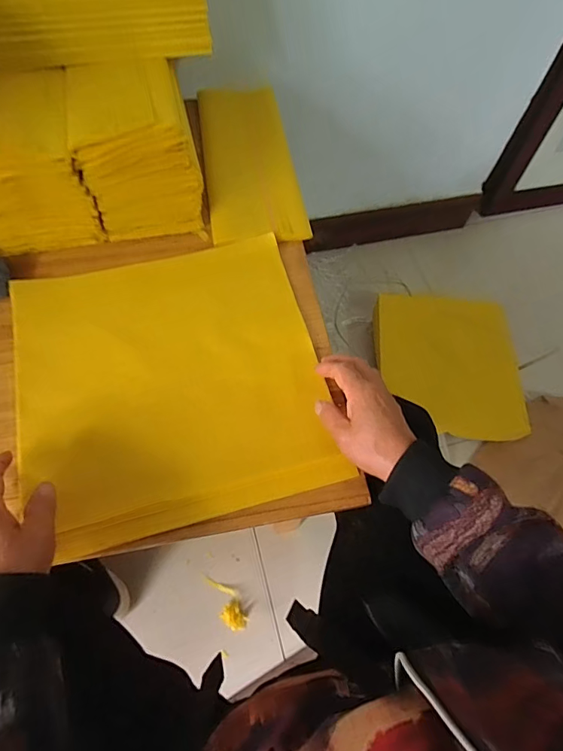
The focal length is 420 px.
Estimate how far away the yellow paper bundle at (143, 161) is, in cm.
52.5
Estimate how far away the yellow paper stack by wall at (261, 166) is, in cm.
61.0
